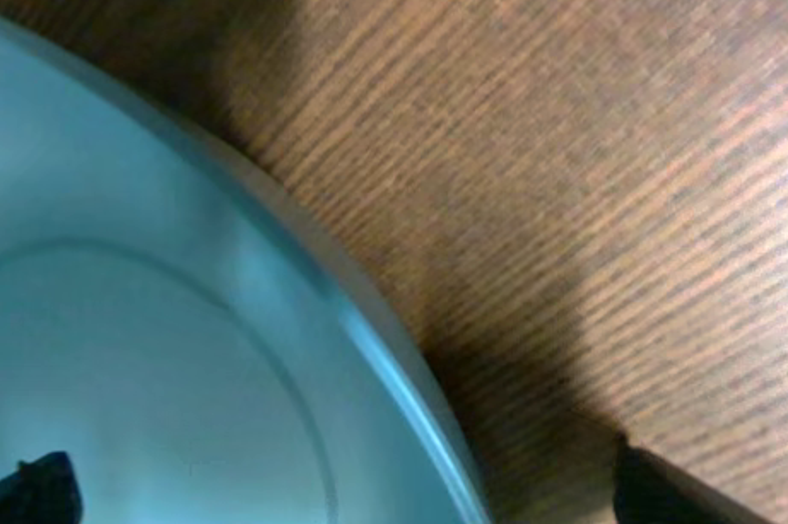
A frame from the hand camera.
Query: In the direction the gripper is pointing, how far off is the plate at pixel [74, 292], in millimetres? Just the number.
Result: 37
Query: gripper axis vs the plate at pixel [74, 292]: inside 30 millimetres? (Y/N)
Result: N
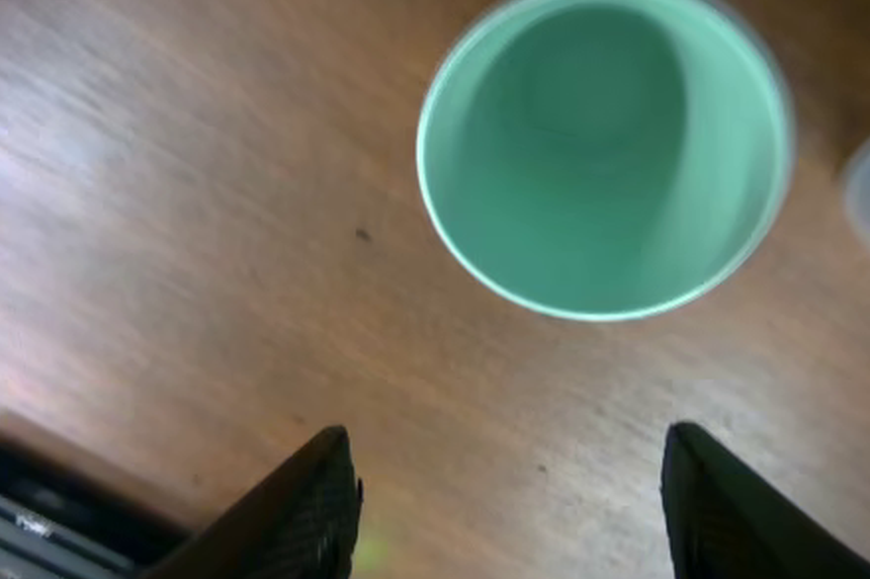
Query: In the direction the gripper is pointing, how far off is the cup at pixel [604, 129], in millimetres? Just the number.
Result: 137
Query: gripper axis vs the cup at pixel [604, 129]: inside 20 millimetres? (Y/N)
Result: N
